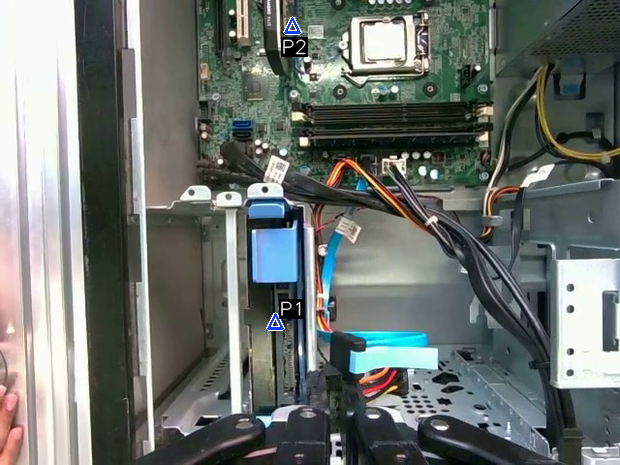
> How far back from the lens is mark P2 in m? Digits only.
0.292
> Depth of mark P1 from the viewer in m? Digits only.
0.193
